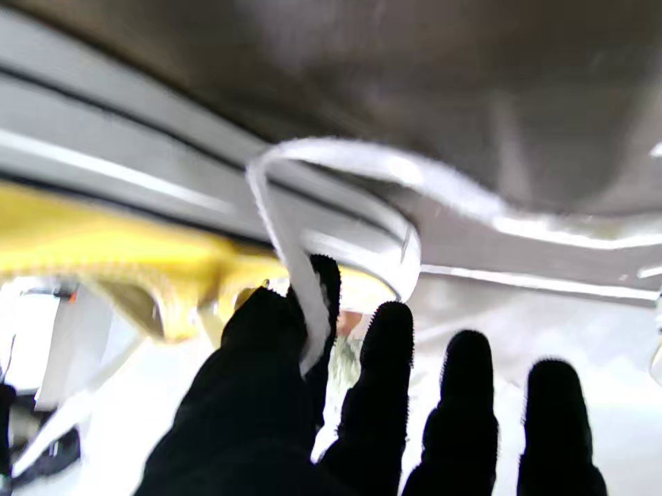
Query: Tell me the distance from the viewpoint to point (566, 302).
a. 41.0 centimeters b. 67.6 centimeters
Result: a.
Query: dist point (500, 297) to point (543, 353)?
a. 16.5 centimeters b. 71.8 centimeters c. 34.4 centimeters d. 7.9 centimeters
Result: d.
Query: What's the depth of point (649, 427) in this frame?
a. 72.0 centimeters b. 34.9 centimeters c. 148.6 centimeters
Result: b.
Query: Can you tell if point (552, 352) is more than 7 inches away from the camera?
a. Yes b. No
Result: a.
